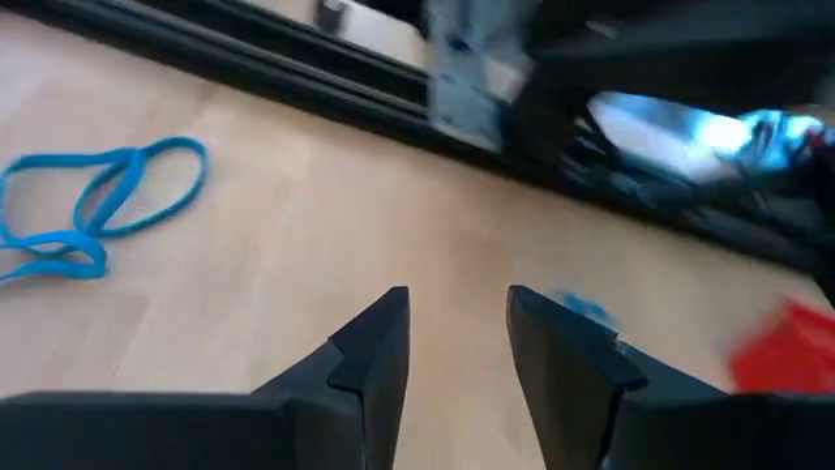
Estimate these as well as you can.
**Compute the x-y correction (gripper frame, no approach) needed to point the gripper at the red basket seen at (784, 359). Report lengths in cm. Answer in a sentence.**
Aligning the claw with the red basket seen at (784, 359) in the end effector's frame takes 25 cm right and 13 cm down.

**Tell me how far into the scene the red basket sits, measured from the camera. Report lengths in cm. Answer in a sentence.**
The red basket is at a depth of 30 cm.

